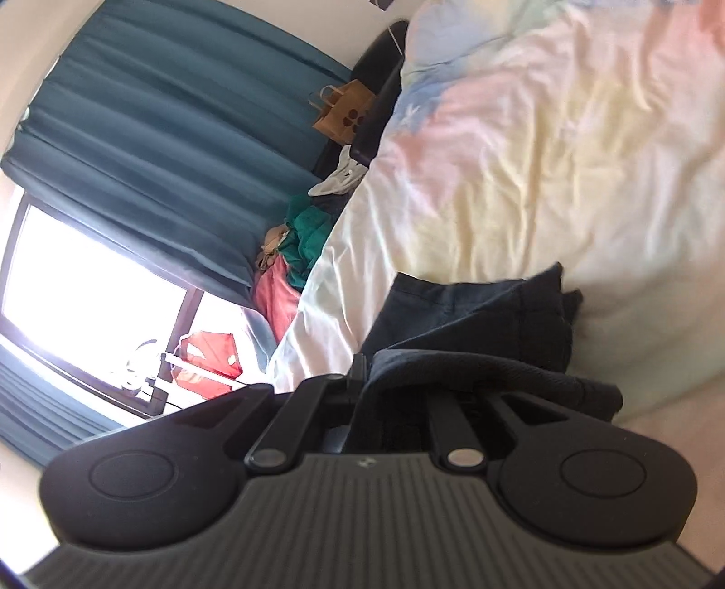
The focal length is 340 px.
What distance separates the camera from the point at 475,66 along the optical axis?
52.8 centimetres

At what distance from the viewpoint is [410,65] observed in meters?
0.776

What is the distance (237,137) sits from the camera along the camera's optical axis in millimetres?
1479

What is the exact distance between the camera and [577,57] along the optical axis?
289 millimetres

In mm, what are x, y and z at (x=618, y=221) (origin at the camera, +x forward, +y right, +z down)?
(218, 204, -49)

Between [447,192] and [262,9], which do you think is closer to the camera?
[447,192]

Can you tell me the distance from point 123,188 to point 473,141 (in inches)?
63.64

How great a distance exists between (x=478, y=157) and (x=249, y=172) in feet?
4.634

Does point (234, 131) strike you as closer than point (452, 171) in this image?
No

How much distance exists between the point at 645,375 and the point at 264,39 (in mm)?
2081

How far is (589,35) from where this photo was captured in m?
0.272

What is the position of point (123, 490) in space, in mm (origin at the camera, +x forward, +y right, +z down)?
(38, -43, 37)

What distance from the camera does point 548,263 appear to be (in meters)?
0.279

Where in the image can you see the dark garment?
[476, 317]

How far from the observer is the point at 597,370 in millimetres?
188

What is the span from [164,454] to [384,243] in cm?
51.0

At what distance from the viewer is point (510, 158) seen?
0.368 m

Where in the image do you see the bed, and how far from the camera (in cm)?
[543,158], 32.2 cm

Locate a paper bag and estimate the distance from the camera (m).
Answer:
(340, 113), 1.457 m

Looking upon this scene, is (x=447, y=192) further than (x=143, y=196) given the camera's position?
No
